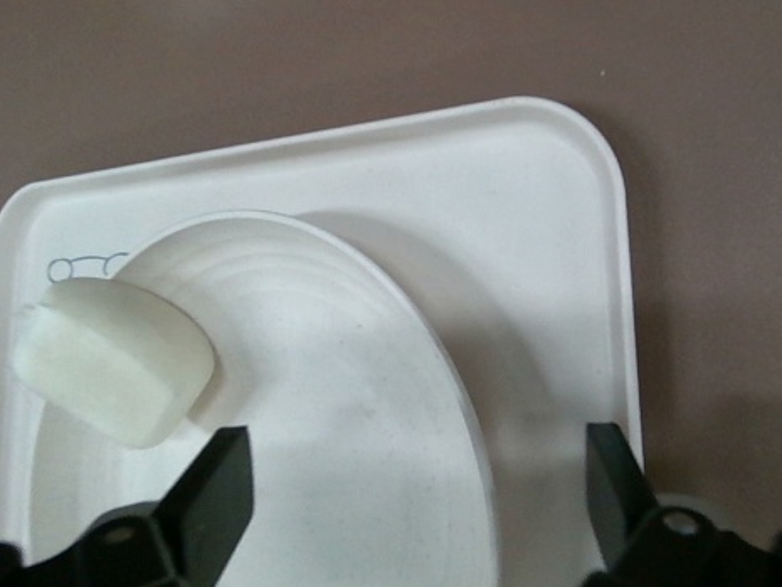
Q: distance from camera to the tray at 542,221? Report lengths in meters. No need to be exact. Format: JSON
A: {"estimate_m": 0.20}
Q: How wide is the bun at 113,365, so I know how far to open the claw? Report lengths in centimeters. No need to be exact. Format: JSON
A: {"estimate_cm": 6}
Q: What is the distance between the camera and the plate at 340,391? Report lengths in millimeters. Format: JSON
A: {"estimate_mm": 214}
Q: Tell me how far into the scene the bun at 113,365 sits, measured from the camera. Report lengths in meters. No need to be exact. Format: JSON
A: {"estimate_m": 0.21}
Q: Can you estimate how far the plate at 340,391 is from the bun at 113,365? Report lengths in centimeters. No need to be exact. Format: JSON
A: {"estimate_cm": 7}
